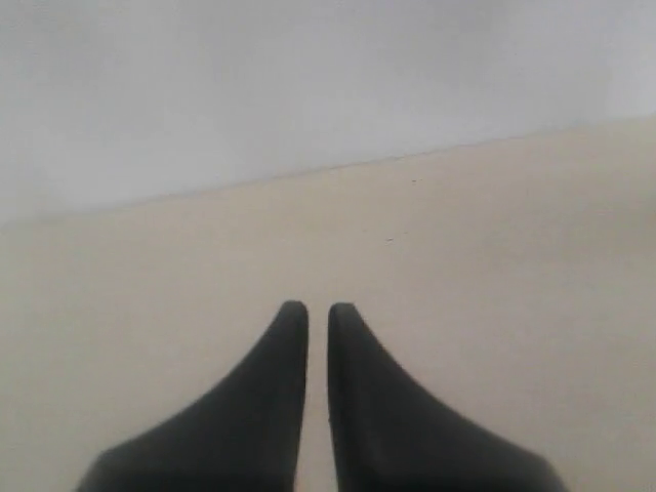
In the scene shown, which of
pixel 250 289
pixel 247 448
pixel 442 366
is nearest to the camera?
pixel 247 448

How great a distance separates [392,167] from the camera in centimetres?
59.3

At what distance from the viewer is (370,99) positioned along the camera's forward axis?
1.726 feet

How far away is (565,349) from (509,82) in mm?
275

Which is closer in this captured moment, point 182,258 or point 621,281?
point 621,281

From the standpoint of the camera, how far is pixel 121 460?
5.4cm

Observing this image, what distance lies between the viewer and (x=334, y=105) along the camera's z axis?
1.737 ft

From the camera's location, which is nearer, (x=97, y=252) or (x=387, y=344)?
(x=387, y=344)

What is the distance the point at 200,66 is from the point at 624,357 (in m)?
0.440

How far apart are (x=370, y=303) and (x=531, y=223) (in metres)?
0.172

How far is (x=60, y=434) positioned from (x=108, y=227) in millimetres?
274

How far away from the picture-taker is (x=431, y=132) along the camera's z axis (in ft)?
1.822

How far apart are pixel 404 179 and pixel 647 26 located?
270 millimetres

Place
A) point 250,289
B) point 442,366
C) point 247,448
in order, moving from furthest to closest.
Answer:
point 250,289, point 442,366, point 247,448

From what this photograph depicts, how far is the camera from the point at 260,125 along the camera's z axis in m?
0.547

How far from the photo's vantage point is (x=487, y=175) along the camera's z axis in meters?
0.544

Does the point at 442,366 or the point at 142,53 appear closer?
the point at 442,366

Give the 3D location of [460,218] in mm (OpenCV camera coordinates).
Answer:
(134, -4, 502)

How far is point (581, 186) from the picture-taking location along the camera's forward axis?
1.643 feet

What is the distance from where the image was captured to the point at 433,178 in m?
0.562

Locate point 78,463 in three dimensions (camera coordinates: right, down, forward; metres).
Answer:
(-0.192, 0.187, 0.395)

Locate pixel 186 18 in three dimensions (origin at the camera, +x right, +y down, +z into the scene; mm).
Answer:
(-129, -189, 470)

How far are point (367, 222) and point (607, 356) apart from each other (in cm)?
24.8
